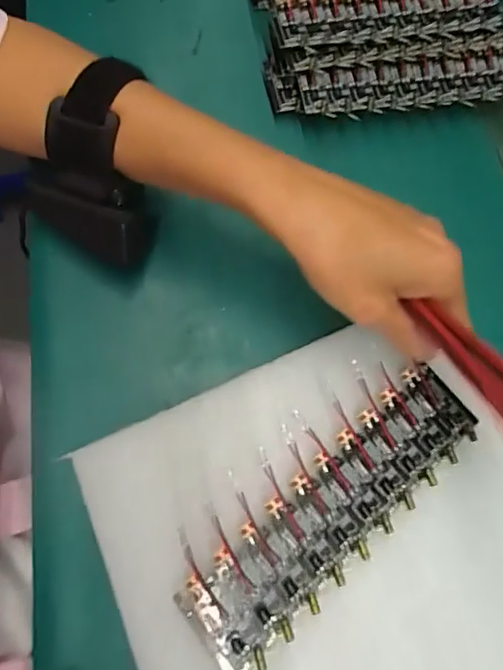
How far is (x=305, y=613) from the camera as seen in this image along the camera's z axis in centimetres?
25.6

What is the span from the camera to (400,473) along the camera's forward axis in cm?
27.1

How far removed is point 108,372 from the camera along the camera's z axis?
0.28m

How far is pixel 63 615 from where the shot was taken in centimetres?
25.1

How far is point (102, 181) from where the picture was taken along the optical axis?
254 millimetres

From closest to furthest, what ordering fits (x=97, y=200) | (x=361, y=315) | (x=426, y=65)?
1. (x=361, y=315)
2. (x=97, y=200)
3. (x=426, y=65)

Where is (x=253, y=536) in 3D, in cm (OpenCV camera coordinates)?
(0.0, 8.8, 25.8)

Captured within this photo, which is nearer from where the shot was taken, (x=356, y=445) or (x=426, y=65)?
(x=356, y=445)

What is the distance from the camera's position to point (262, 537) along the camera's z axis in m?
0.26

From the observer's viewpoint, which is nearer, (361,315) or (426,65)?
(361,315)

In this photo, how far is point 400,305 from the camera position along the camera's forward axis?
24.1 centimetres

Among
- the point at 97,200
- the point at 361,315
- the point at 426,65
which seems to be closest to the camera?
the point at 361,315

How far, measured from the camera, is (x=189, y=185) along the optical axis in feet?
0.73

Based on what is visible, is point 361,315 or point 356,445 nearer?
point 361,315

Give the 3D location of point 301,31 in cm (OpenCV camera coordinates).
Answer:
(3.2, -19.9, 30.7)

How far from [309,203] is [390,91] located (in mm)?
167

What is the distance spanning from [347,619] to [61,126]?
25.9 cm

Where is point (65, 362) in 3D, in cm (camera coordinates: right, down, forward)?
(-10.1, 1.1, 28.3)

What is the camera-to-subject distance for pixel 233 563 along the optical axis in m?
0.26

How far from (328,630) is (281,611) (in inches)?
0.88

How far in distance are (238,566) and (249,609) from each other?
0.02 meters

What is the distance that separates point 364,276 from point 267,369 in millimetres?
85
